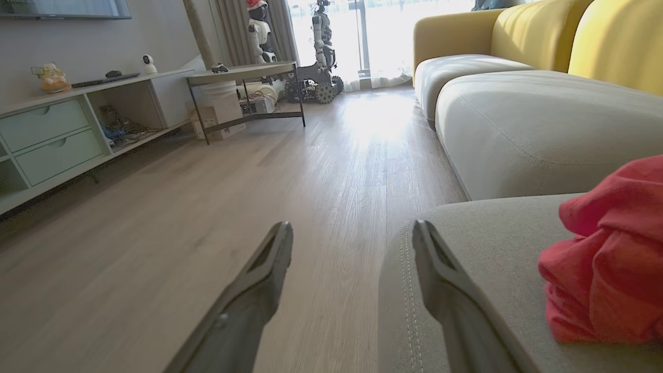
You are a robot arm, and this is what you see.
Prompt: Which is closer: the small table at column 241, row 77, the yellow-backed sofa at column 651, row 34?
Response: the yellow-backed sofa

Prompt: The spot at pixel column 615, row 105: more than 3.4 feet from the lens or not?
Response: no

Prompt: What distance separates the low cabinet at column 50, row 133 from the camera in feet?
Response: 4.7 feet

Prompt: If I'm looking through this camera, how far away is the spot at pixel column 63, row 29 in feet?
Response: 5.9 feet

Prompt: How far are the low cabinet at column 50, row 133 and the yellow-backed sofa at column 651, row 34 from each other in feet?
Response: 7.7 feet

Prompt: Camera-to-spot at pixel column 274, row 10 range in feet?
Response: 11.1 feet

